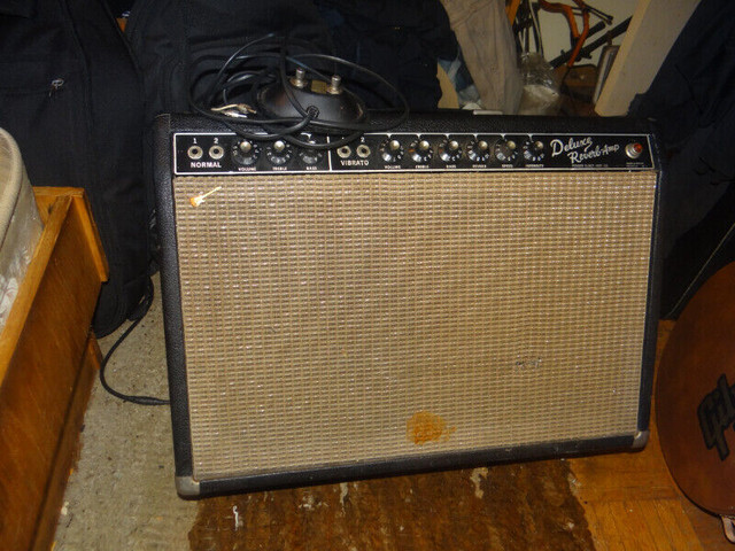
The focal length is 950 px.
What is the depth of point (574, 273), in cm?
118.4
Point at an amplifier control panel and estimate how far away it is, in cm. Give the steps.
Position in the image: (408, 153)
Edge pixels: (173, 156), (649, 149)
Size in the image = √((649 − 173)² + (156 − 149)²) = 476 px
Real size ≈ 56.3 cm
Distance from the camera = focal length × real size / size in the image = 950 × 56.3 / 476 = 112.4 cm
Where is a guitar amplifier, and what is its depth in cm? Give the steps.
Position in the image: (404, 297)
Edge pixels: (167, 325), (656, 266)
Size in the image = √((656 − 167)² + (325 − 266)²) = 493 px
Real size ≈ 60.0 cm
Distance from the camera = focal length × real size / size in the image = 950 × 60.0 / 493 = 115.6 cm
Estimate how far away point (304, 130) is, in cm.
111.2
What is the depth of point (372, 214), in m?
1.114
